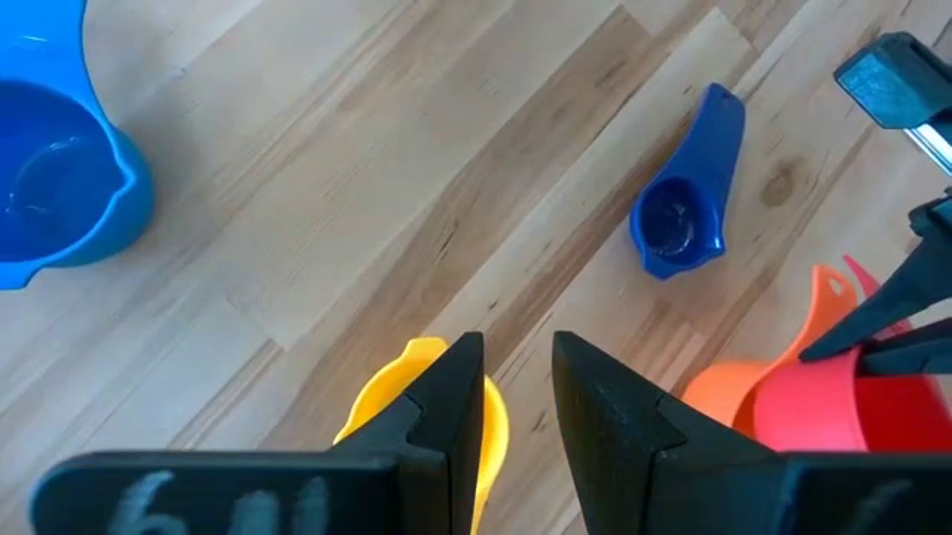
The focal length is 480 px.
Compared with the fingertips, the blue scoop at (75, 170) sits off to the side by 20 centimeters left.
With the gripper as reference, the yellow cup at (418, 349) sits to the left.
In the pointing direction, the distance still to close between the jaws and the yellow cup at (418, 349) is 10 centimeters.
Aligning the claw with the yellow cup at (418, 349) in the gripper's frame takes 4 centimeters left and 5 centimeters down.
